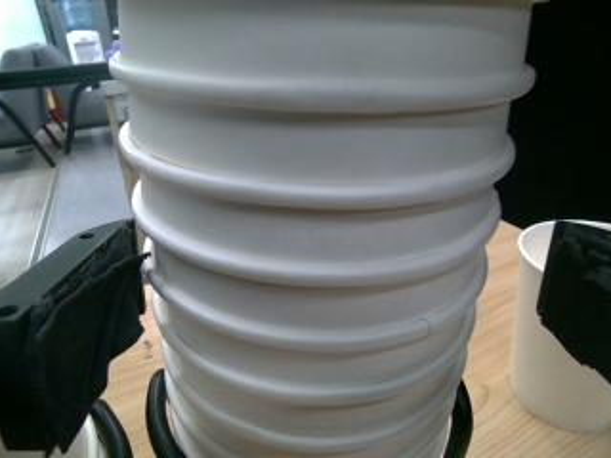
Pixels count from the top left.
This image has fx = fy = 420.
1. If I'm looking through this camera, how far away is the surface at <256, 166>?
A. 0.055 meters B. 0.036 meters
A.
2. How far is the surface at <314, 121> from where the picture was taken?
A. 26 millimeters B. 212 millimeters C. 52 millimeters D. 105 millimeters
C.
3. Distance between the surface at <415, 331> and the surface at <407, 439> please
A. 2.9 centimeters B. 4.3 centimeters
A.
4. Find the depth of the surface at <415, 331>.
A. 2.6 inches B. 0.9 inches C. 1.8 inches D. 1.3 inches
A.
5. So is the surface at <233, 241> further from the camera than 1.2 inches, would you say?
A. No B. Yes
B.
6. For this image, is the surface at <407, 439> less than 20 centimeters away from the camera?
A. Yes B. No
A.
